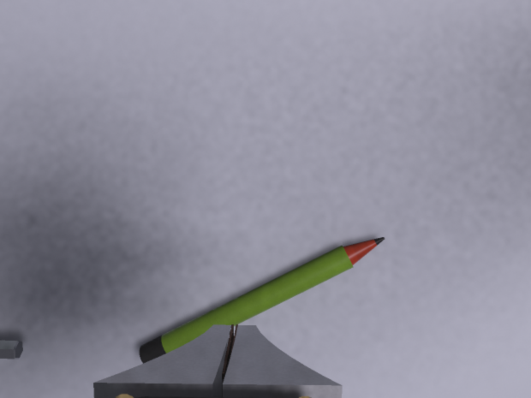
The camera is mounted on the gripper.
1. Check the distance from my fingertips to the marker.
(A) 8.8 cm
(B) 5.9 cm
A
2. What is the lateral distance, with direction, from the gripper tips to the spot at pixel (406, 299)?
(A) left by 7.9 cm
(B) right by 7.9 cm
B
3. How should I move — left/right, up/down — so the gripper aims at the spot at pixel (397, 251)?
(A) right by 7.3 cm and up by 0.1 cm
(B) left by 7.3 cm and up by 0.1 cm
A
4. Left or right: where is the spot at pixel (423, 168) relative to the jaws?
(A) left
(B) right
B
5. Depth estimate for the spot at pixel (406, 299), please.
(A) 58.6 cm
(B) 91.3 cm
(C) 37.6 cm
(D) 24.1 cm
D
